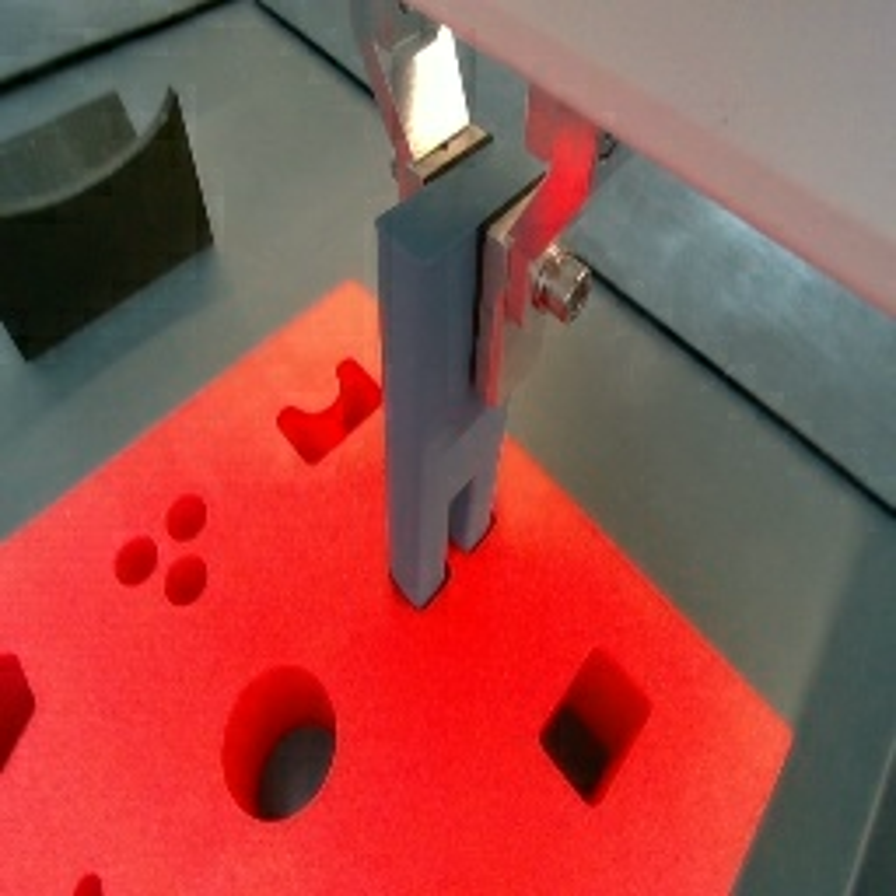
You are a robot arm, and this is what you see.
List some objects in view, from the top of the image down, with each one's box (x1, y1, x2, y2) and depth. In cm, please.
- black curved block: [0, 91, 214, 357], 29.2 cm
- red board with holes: [0, 287, 791, 896], 17.9 cm

